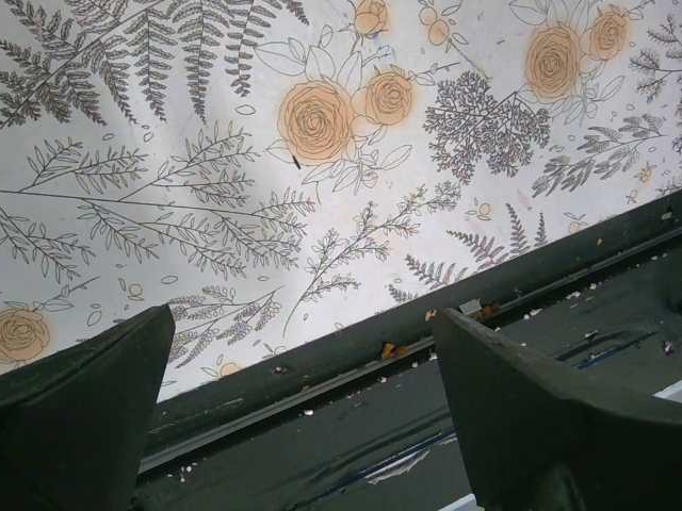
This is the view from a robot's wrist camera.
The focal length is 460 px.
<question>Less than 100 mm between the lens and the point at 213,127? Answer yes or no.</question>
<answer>No.</answer>
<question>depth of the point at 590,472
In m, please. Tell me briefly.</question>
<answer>The z-distance from the camera to the point at 590,472 is 0.069 m.</answer>
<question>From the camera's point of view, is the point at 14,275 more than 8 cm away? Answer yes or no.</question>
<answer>Yes.</answer>
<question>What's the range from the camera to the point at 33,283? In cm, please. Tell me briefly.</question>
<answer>The estimated depth of the point at 33,283 from the camera is 19.7 cm.</answer>
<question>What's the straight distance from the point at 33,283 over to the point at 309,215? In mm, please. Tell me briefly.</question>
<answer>The 3D distance between the point at 33,283 and the point at 309,215 comes to 134 mm.</answer>
